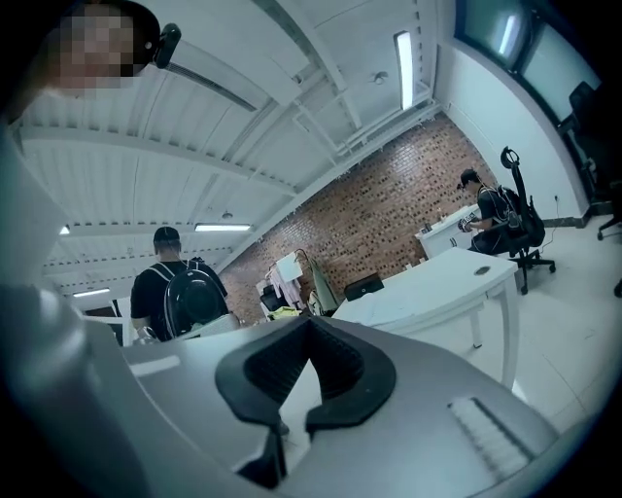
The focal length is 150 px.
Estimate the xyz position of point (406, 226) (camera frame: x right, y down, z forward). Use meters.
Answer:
(1.573, -0.271, 2.147)

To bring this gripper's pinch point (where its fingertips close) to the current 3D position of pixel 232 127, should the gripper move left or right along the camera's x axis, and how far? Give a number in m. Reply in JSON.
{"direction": "left", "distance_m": 0.923}

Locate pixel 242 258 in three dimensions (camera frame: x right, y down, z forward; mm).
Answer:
(-2120, 484, 4254)

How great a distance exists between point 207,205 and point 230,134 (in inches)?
57.84

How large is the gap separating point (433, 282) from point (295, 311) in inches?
94.11

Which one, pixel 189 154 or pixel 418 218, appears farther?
pixel 418 218

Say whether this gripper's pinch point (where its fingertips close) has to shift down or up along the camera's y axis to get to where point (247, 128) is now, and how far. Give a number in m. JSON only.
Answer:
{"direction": "up", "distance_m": 1.457}

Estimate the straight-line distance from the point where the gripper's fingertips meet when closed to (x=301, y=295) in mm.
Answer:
3306

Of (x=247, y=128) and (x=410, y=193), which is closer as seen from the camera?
(x=247, y=128)

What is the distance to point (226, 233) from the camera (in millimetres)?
3636

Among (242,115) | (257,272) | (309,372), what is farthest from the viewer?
(257,272)

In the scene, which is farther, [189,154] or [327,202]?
[327,202]

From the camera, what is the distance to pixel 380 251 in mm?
2386

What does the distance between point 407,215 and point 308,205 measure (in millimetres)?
1898

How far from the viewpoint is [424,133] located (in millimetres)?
1805

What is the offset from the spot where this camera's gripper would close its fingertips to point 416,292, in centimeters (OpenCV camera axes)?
(46.1, 16.1, 42.6)

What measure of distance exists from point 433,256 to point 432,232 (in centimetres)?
32.7

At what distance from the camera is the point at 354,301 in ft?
2.75

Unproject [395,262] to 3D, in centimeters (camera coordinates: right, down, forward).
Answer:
(142.8, 33.3, 227.4)

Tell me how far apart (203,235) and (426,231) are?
4.59 meters

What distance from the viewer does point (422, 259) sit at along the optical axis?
6.723 ft

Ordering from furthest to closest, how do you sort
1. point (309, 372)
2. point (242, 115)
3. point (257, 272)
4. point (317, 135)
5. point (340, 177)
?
point (257, 272), point (340, 177), point (317, 135), point (242, 115), point (309, 372)

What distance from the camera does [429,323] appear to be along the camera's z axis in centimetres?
34.0

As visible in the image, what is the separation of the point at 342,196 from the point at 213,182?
2242 mm

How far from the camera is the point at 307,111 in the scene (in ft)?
4.30

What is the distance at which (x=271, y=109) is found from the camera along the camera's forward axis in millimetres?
1336

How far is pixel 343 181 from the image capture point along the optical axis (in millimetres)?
2618
